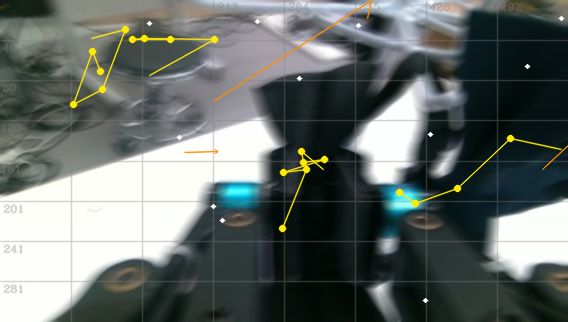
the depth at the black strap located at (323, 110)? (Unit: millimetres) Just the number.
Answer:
93
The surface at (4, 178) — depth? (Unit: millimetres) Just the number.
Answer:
1018
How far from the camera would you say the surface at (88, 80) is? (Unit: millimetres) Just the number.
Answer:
1433
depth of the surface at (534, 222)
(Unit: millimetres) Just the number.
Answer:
339
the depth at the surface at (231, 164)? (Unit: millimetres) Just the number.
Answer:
342
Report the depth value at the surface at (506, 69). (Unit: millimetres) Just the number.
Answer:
100
